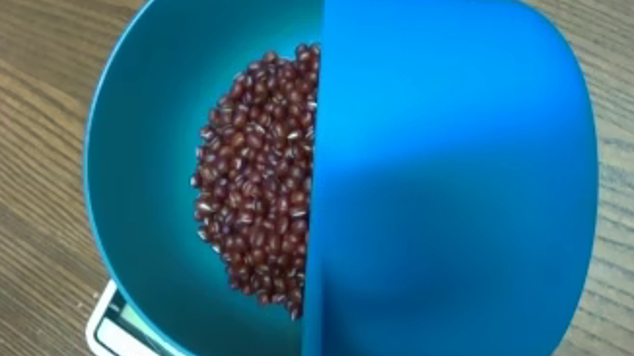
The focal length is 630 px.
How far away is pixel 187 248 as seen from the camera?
0.904 feet

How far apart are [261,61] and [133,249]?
0.104 metres

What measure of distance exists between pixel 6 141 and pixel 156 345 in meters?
0.152

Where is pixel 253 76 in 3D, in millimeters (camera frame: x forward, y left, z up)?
(288, 29, 46)

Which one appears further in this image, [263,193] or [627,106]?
[627,106]

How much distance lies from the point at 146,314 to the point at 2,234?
0.172 m

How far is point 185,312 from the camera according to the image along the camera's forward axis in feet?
0.806

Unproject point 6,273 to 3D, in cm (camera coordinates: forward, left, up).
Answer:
(35.1, 17.4, -5.4)

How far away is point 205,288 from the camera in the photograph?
0.267m

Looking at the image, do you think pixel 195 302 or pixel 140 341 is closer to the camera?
pixel 195 302

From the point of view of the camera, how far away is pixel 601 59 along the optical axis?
30.9cm

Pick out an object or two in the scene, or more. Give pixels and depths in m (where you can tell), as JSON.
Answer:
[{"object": "bowl", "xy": [154, 141], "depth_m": 0.275}, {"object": "blue scoop", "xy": [452, 199]}]

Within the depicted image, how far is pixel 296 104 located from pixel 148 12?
7.1 centimetres

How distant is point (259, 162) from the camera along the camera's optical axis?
0.273 m

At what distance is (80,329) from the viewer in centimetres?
33.8

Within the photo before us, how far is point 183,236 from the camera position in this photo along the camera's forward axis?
278mm

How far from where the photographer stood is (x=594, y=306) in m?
0.293

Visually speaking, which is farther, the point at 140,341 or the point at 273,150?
the point at 140,341
